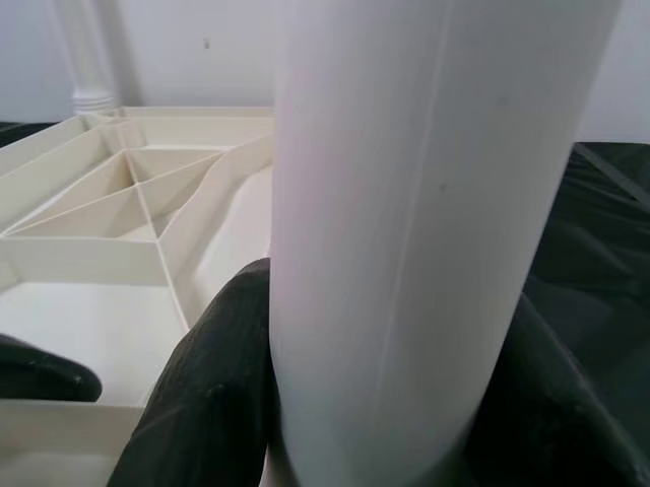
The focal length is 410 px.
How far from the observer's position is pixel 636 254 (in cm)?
28.9

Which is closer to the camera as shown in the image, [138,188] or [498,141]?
[498,141]

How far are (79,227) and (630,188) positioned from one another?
487 millimetres

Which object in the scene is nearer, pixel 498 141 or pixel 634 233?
pixel 498 141

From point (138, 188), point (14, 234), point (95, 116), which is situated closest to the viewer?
point (14, 234)

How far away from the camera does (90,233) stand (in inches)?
11.54

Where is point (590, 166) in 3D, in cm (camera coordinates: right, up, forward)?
(29.8, 7.4, 44.6)

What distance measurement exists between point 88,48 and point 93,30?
0.024 meters

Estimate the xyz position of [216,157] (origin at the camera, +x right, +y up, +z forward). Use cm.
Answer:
(-10.3, 7.4, 39.7)

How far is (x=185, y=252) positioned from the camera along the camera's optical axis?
0.285 metres

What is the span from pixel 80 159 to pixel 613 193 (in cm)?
54.3

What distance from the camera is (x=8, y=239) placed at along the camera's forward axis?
263 mm

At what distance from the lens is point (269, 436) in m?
0.064

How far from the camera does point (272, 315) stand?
2.39 inches

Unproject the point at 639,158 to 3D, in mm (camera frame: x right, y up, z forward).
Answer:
(365, 85, 461)

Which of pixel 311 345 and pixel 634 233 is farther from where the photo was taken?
pixel 634 233

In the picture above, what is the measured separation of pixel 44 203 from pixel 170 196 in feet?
0.375

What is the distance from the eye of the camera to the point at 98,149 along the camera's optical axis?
472 mm

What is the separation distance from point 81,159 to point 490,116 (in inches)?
19.06

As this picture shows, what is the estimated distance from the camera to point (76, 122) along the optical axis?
52.6 cm

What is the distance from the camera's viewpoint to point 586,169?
0.438 metres

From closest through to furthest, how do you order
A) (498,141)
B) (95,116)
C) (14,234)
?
(498,141) < (14,234) < (95,116)
